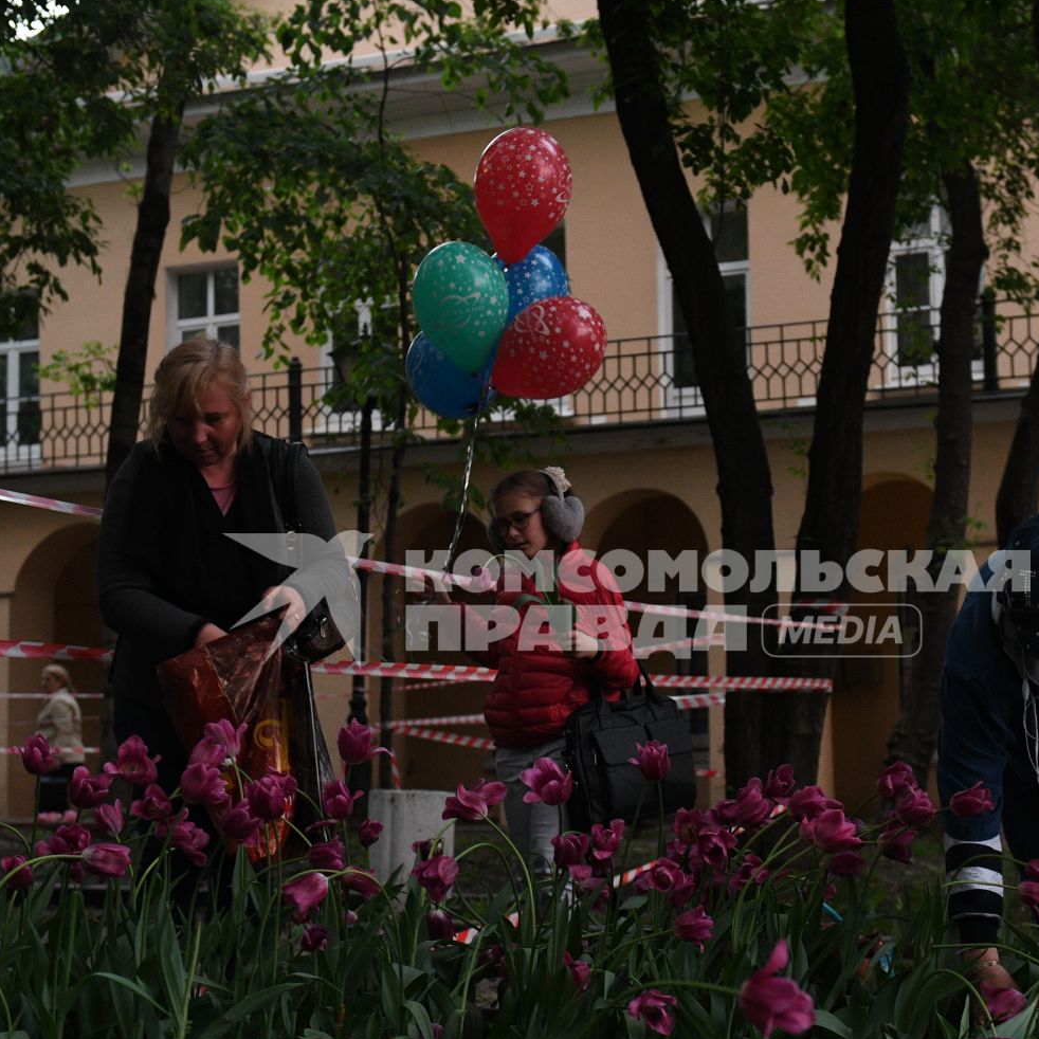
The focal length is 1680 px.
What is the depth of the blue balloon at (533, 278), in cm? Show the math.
Endpoints: (540, 243), (509, 322)
True size: about 34.9 cm
Size in the image = sqrt((540 - 509)^2 + (322 - 243)^2) = 85 px
Depth = focal length * true size / size in the image = 1680 * 34.9 / 85 = 689.8 cm
